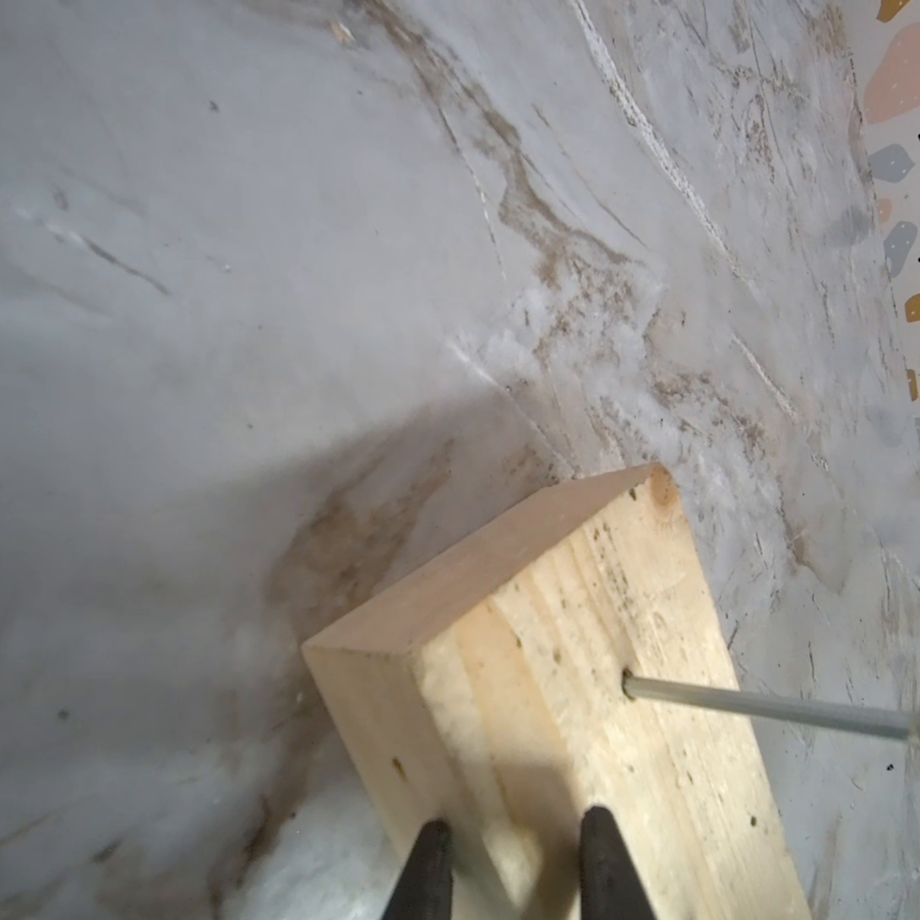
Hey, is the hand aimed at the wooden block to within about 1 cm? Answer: No.
